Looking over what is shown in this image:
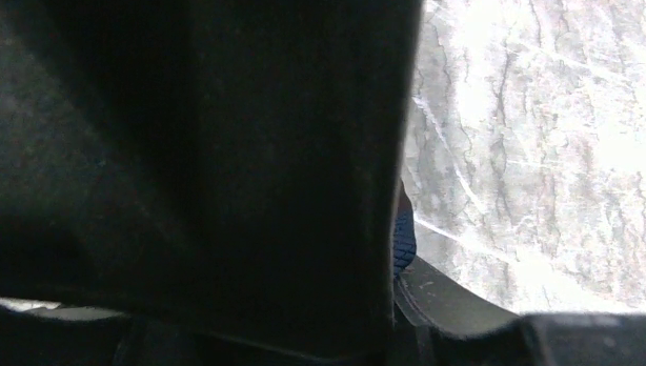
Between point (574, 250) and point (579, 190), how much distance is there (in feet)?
0.068

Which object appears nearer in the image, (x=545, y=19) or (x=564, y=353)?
(x=564, y=353)

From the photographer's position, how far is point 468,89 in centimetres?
16.2

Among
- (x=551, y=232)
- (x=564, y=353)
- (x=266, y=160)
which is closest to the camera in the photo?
(x=564, y=353)

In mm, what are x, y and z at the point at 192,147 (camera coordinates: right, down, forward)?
(-14, -4, 49)

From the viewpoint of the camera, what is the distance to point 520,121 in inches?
6.31

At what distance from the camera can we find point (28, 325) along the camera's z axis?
3.4 cm

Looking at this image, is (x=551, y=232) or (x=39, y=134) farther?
(x=551, y=232)

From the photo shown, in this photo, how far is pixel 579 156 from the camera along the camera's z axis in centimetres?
15.9

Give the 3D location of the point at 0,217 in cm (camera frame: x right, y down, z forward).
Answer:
(-3.2, 0.3, 4.4)

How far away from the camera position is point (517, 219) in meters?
0.157

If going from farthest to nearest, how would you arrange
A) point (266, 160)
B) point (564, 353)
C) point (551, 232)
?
1. point (551, 232)
2. point (266, 160)
3. point (564, 353)

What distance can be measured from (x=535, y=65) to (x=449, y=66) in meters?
0.031

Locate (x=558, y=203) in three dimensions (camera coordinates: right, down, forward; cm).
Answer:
(8.1, 0.7, 15.7)

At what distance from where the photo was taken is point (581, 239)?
156mm

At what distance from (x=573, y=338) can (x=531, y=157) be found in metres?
0.139

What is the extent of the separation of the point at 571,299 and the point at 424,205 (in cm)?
5.8

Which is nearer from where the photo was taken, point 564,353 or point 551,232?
point 564,353

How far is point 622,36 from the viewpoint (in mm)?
163

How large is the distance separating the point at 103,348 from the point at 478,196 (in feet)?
0.456

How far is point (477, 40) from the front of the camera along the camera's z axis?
16.4 cm

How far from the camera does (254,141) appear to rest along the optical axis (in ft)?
0.167

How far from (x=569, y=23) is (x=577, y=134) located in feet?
0.136
